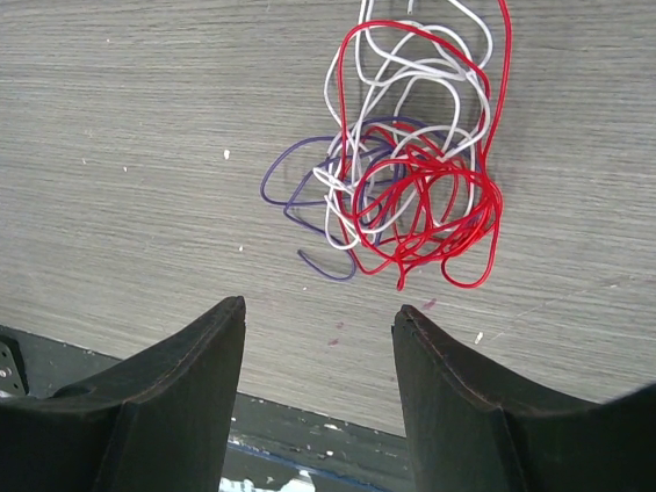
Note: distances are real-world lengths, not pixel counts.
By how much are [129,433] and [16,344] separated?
463 millimetres

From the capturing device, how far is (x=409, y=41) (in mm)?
217

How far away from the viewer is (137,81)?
27.3 cm

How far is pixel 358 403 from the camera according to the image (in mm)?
319

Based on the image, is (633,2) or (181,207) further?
(181,207)

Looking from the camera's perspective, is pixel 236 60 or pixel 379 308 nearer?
pixel 236 60

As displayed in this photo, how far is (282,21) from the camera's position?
0.232 metres

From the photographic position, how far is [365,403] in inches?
12.50

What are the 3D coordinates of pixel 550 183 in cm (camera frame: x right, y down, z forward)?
(10.9, -3.0, 22.2)

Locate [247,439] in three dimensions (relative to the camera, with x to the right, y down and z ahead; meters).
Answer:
(-0.067, 0.162, 0.375)

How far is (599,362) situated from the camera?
9.83 inches

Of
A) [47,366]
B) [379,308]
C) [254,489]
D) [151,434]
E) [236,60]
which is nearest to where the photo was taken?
[151,434]

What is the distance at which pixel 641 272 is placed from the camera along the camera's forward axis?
0.734 feet

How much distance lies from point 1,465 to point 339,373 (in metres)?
0.282

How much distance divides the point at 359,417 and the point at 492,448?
28.0cm

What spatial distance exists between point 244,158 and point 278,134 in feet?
0.090

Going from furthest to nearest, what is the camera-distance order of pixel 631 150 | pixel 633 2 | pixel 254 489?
pixel 254 489, pixel 631 150, pixel 633 2

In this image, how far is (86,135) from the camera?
11.90 inches

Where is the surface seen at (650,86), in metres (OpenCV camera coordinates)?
(0.137, -0.068, 0.194)

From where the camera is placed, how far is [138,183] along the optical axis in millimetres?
304

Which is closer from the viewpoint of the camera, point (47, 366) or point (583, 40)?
point (583, 40)

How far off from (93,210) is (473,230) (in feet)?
0.861

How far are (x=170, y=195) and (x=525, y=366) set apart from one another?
0.807 feet
